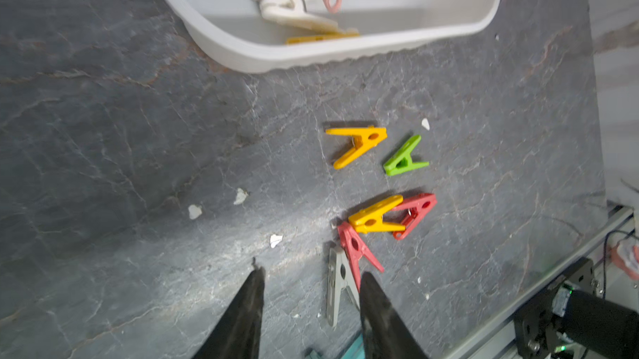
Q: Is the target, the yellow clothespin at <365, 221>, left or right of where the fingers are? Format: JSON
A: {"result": "right"}
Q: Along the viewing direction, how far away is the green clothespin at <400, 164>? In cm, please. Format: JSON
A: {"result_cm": 21.8}
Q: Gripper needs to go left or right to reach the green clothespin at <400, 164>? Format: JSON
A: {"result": "right"}
